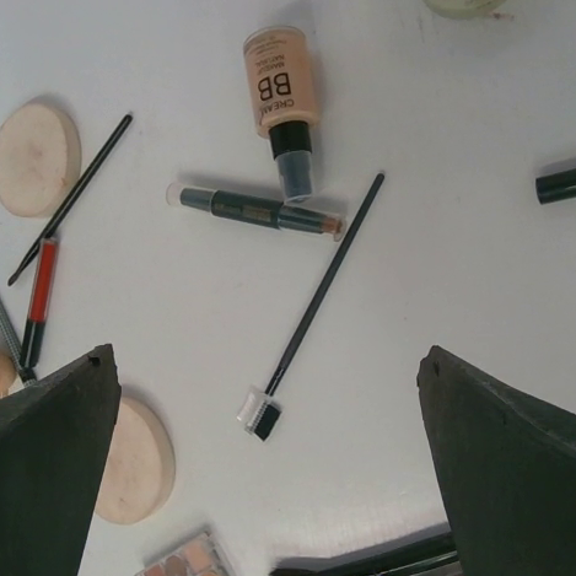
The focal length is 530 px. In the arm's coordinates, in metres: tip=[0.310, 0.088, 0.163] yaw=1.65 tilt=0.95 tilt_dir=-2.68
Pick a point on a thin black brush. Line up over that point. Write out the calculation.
Thin black brush: pixel (260, 412)
Where the gripper would land: (405, 317)
Offset right in the image ~ -0.088 m
Offset up in the image ~ -0.062 m
Image right, in the arm's axes = (cos(yaw), sin(yaw)) = (cos(1.65), sin(1.65)) = (-0.079, 0.997)
Image up, in the arm's axes = (-sin(yaw), cos(yaw)) = (-0.997, -0.079)
Move = offset right * image right + offset up * image up = -0.088 * (-0.079, 0.997) + (-0.062) * (-0.997, -0.079) = (0.069, -0.083) m
Goal = tip + move = (0.310, 0.088) + (0.069, -0.083) = (0.379, 0.005) m
Length of the move = sqrt(0.069**2 + (-0.083)**2) = 0.108 m
Lined up to begin with (within 0.02 m)? 0.108 >= 0.02, so no
